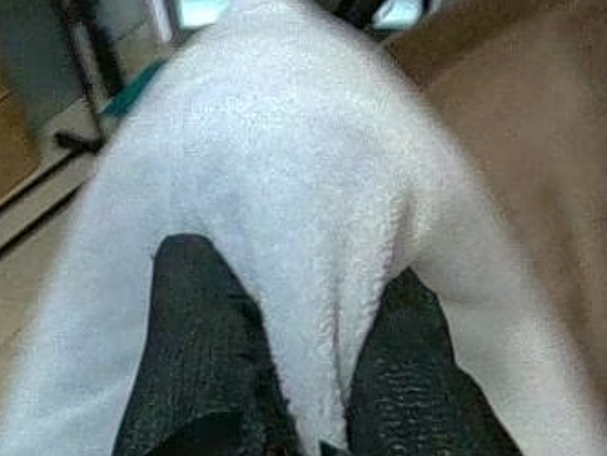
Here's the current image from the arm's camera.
Query: Tell me the distance from the viewpoint to the surface at [206, 312].
Result: Roughly 6.6 centimetres.
Query: How far off is the surface at [84, 345] from whoever took this picture?
Result: Roughly 10.6 centimetres.
Query: depth from camera for the surface at [256, 103]
Result: Roughly 8.7 centimetres.
Query: I want to know how far the surface at [219, 165] is from the camera.
Result: Roughly 8.3 centimetres.
Query: How much distance separates the camera from the surface at [544, 135]?
Result: Roughly 51.0 centimetres.
Query: 22 centimetres: is the surface at [525, 77] farther than that from the camera?
Result: Yes.
